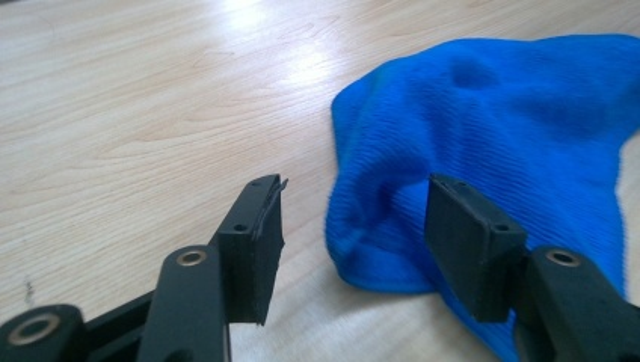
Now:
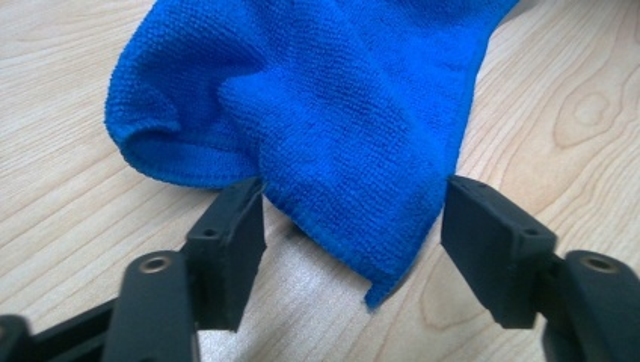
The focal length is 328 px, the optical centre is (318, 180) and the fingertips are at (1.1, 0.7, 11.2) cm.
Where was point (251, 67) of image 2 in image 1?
[418, 175]
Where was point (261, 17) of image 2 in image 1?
[436, 134]
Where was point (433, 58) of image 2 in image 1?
[575, 172]
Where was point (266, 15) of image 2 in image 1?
[441, 134]
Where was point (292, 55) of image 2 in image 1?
[455, 168]
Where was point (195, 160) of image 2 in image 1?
[368, 261]
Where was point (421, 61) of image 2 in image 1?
[566, 176]
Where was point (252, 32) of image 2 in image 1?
[428, 147]
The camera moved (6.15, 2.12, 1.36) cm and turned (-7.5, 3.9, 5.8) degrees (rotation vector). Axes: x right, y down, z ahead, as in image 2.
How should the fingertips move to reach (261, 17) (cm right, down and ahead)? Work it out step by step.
Same point in image 1: (436, 134)
Lens distortion: small
Corrected for the turn = (436, 134) rotated by (7.5, -3.9, -5.8) degrees = (407, 80)
Disparity in x = 407 − 261 = 146 px
Pixels from centre = 407 − 318 = 89 px
Depth = (focal length × move right − pixels from centre × move ahead) ÷ disparity = (328 × 6.15 − 89 × 1.36) ÷ 146 = (2017.2 − 121.04) ÷ 146 = 1896.16 ÷ 146 = 13.0 cm
Right of the camera = (x − centre x) × depth ÷ focal length = (261 − 318) × 13.0 ÷ 328 = -2.3 cm
Down from the camera = (y − centre y) × depth ÷ focal length = (17 − 180) × 13.0 ÷ 328 = -6.5 cm
From the fingertips = (right, down, depth) − fingertips = (-2.3, -6.5, 13.0) − (1.1, 0.7, 11.2) = (-3.4, -7.2, 1.8) cm
Between the fingers? no
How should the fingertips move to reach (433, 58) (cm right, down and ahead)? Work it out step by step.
Same point in image 1: (575, 172)
Lens distortion: small
Corrected for the turn = (575, 172) rotated by (7.5, -3.9, -5.8) degrees = (540, 106)
Disparity in x = 540 − 433 = 107 px
Pixels from centre = 540 − 318 = 222 px
Depth = (focal length × move right − pixels from centre × move ahead) ÷ disparity = (328 × 6.15 − 222 × 1.36) ÷ 107 = (2017.2 − 301.92) ÷ 107 = 1715.28 ÷ 107 = 16.0 cm
Right of the camera = (x − centre x) × depth ÷ focal length = (433 − 318) × 16.0 ÷ 328 = 5.6 cm
Down from the camera = (y − centre y) × depth ÷ focal length = (58 − 180) × 16.0 ÷ 328 = -6.0 cm
From the fingertips = (right, down, depth) − fingertips = (5.6, -6.0, 16.0) − (1.1, 0.7, 11.2) = (4.5, -6.7, 4.8) cm
Between the fingers? no
